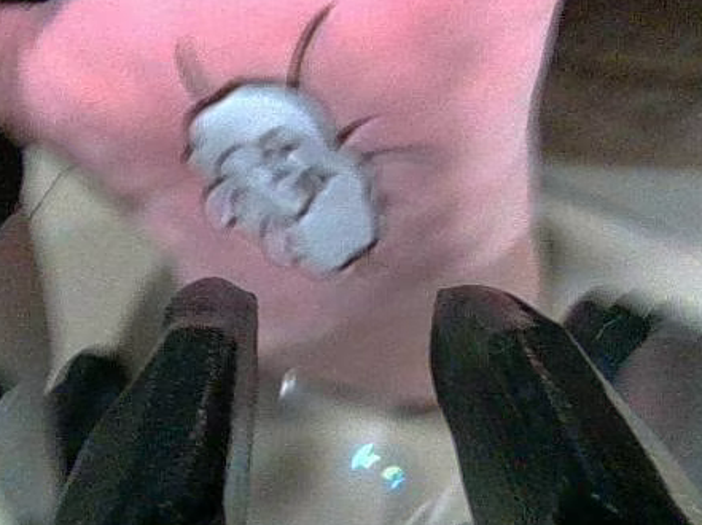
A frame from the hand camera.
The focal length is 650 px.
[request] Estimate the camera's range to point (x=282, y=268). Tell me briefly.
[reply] It's 27.6 centimeters away.
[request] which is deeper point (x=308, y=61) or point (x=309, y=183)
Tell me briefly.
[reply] Point (x=309, y=183), I'd say.
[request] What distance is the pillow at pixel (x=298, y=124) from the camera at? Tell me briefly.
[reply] 21.7 centimeters or so.
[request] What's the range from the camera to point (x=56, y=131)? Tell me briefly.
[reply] I'd say 25.2 centimeters.
